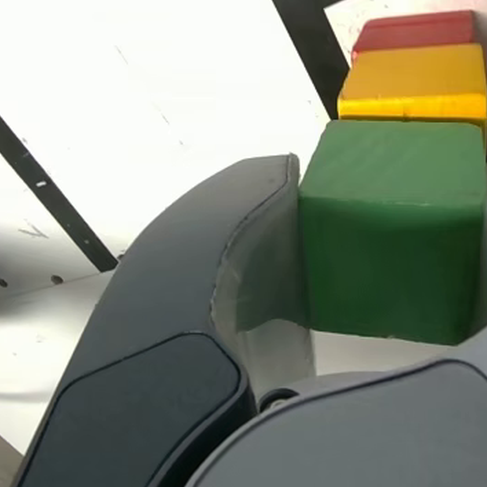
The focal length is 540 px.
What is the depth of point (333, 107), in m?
0.239
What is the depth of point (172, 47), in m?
0.241
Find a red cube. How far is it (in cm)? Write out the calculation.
Pixel: (417, 30)
Opposite edges: (357, 40), (475, 23)
Size in the image = sqrt((475 - 357)^2 + (40 - 23)^2) = 119 px
Real size: about 4.2 cm
Distance from the camera = focal length * real size / size in the image = 540 * 4.2 / 119 = 19.1 cm
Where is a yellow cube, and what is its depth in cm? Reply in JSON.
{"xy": [414, 85], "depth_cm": 15.1}
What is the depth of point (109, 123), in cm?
27.4
